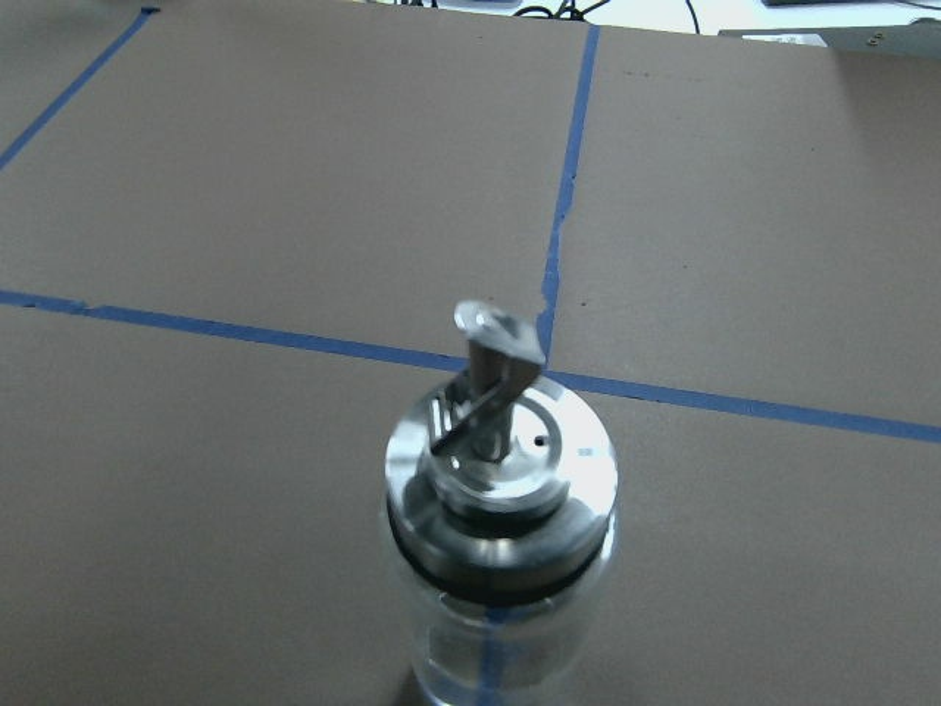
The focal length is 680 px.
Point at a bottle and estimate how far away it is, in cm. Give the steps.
Pixel: (502, 521)
Opposite edges: (386, 501), (614, 507)
Size in the image = √((614 − 386)² + (507 − 501)²) = 228 px
True size ≈ 4.8 cm
Depth = focal length × true size / size in the image = 680 × 4.8 / 228 = 14.3 cm
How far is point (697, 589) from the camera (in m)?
0.298
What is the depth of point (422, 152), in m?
0.492
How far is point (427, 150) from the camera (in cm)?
49.4
